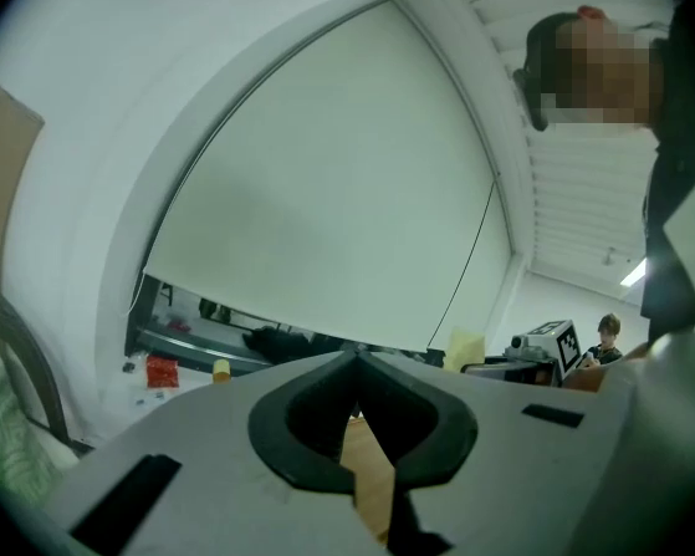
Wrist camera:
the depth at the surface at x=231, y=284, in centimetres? 55.3 centimetres.
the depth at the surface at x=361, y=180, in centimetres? 68.8 centimetres.
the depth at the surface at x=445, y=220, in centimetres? 107.6 centimetres.
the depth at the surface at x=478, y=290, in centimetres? 176.1 centimetres.
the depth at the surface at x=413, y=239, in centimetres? 95.2 centimetres.
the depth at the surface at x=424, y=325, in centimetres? 127.4 centimetres.
